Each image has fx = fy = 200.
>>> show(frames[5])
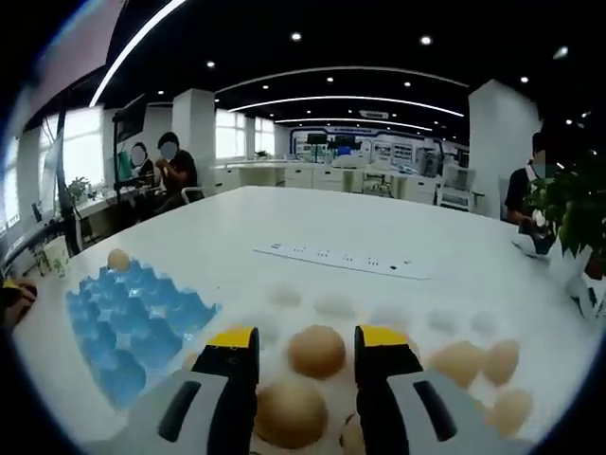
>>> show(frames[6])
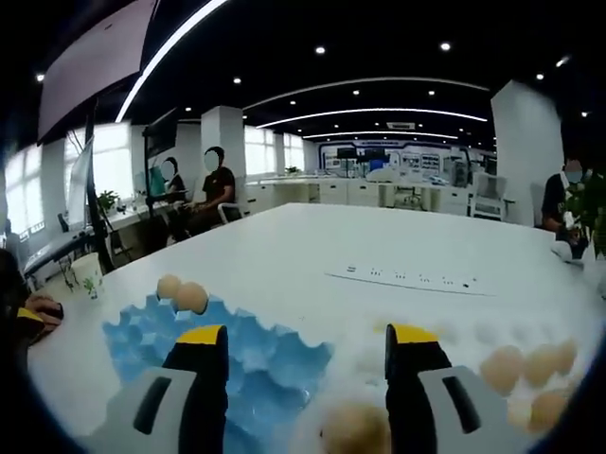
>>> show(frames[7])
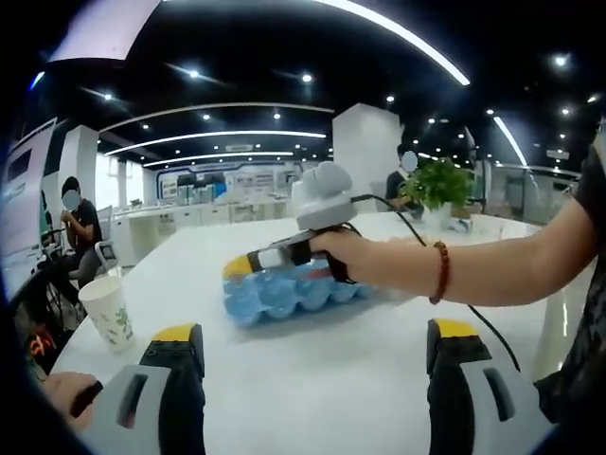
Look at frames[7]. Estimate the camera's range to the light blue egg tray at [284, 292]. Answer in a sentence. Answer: It's roughly 26.2 cm from the lens.
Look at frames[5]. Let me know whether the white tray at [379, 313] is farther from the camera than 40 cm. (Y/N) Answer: N
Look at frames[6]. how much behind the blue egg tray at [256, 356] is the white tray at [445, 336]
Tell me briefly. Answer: Estimated 2.8 cm.
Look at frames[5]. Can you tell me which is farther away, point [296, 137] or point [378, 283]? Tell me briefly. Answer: Probably point [296, 137].
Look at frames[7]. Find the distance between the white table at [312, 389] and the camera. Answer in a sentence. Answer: It's roughly 14.2 cm from the lens.
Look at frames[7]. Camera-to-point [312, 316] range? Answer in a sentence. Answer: It's roughly 26.3 cm from the lens.
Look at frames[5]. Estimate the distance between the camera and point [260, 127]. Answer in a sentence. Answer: The camera is 562.1 cm from point [260, 127].
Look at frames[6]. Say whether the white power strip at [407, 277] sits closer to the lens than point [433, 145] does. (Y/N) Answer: Y
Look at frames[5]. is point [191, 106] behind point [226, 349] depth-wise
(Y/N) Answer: Y
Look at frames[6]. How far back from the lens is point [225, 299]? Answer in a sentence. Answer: Its depth is about 26.1 cm.
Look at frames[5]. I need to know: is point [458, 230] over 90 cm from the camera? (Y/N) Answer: N
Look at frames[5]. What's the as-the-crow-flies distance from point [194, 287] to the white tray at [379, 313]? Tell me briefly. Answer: Best guess: 23.4 cm.
